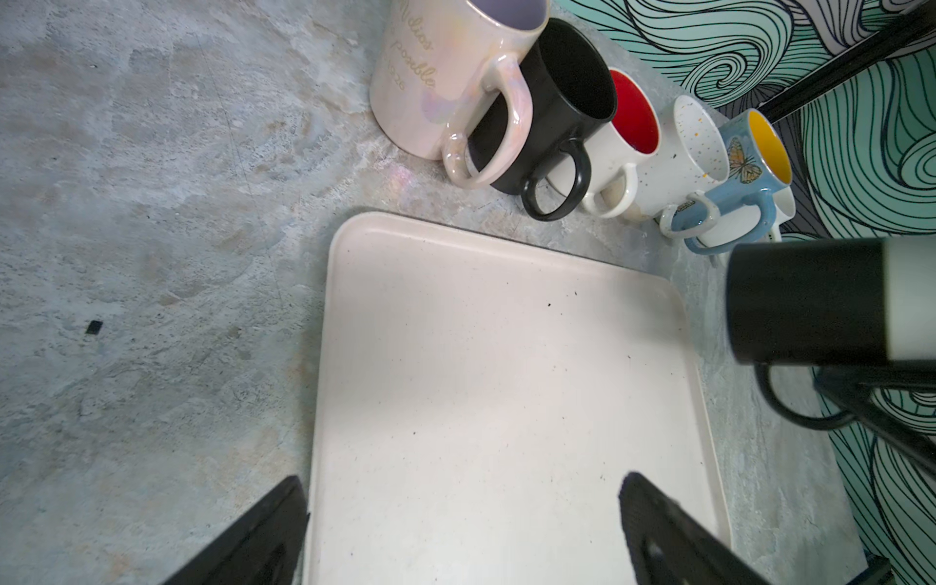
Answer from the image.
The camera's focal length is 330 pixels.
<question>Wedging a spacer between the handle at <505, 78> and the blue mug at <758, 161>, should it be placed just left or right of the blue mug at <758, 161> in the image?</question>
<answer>left</answer>
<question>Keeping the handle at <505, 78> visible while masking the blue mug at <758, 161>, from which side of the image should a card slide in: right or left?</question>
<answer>right</answer>
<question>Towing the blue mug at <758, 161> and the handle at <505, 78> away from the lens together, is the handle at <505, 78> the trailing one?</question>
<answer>yes</answer>
